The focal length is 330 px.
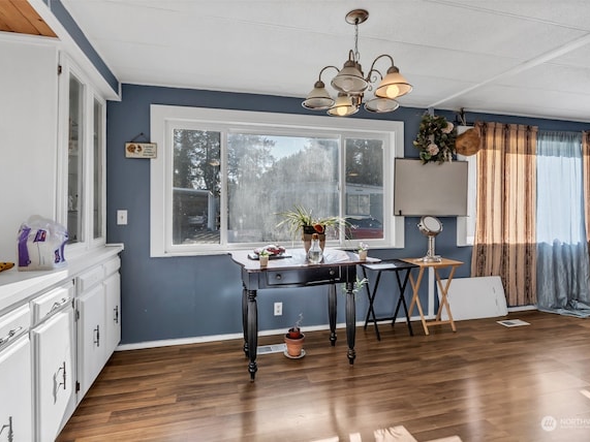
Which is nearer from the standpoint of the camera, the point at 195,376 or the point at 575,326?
the point at 195,376

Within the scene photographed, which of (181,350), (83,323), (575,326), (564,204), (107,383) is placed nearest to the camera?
(83,323)

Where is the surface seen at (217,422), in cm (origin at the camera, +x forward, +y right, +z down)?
(193, -46, 120)

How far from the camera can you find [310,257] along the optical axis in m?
2.57

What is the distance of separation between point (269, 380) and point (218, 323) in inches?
36.7

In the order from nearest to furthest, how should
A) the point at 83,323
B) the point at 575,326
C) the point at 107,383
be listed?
the point at 83,323
the point at 107,383
the point at 575,326

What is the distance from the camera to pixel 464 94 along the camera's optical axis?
11.1ft

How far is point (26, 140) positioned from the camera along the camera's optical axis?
1806 mm

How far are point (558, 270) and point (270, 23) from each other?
14.6 ft

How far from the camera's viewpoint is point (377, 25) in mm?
2080

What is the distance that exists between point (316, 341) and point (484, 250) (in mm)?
2324

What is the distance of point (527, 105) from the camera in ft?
12.3

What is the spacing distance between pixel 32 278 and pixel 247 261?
1328mm

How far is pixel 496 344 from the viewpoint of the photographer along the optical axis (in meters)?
3.11

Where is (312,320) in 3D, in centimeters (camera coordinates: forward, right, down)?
(338, 18, 103)

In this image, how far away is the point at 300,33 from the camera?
2.17 m

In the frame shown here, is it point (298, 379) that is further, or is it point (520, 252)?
point (520, 252)

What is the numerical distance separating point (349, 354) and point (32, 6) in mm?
2925

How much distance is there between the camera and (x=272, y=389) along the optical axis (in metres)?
2.28

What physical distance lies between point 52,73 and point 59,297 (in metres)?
1.26

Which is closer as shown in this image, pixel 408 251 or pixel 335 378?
pixel 335 378

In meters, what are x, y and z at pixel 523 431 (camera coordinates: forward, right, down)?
(1.88, 1.29, 1.19)

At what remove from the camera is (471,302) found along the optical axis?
3840mm
